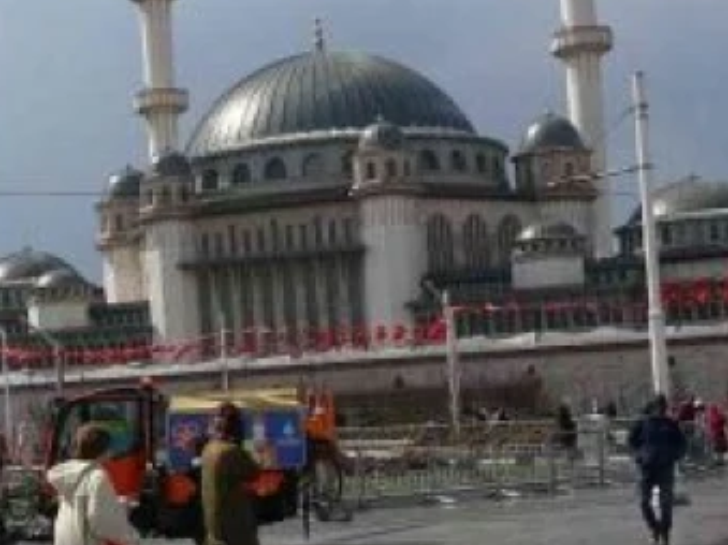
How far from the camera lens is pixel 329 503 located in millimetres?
29853

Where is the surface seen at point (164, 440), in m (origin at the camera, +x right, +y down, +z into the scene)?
(-2.83, 2.41, 26.03)

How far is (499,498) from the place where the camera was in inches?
1321

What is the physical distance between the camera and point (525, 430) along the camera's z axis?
50.2 meters

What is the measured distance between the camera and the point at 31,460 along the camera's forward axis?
124 ft

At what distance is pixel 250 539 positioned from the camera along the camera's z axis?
14.3 m

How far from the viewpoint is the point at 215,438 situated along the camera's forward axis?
565 inches

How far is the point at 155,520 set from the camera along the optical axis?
20098 millimetres

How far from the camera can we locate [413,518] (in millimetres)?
28513

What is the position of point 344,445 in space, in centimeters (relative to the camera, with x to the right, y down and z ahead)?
(-52, 439, 4696)

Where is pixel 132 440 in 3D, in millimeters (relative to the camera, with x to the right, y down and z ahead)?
(-2979, 2183, 23522)

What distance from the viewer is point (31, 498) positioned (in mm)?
29901
